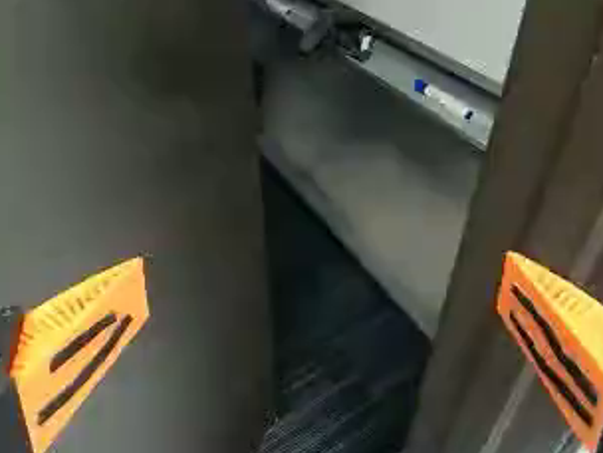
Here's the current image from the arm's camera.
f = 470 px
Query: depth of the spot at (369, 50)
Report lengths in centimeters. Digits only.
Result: 84.5
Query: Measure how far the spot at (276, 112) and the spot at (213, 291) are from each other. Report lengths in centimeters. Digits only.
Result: 110.1
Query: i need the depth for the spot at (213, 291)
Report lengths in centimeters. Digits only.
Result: 64.8
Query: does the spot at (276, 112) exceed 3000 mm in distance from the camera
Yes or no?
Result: No
